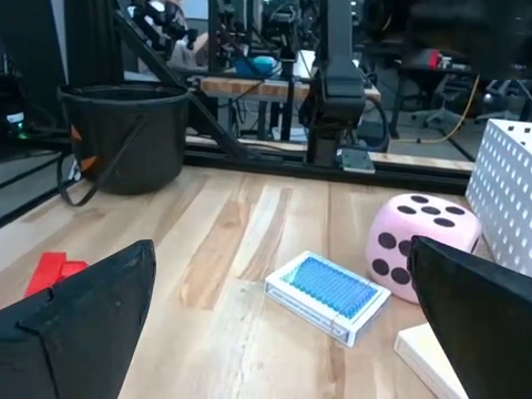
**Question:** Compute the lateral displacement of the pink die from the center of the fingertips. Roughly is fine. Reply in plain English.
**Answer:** Approximately 132 mm right.

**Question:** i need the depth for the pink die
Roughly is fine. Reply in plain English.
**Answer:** Roughly 319 mm.

